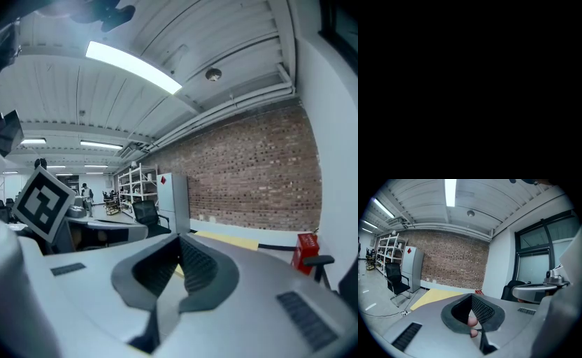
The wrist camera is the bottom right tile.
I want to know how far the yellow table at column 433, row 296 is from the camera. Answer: Its depth is about 58.0 cm.
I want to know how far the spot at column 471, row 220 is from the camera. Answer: Its depth is about 145.2 cm.
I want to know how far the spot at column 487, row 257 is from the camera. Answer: Its depth is about 215.8 cm.
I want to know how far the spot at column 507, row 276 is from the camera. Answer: Its depth is about 111.4 cm.
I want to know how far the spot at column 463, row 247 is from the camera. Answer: Its depth is about 193.1 cm.
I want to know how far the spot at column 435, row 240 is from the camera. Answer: Its depth is about 168.9 cm.
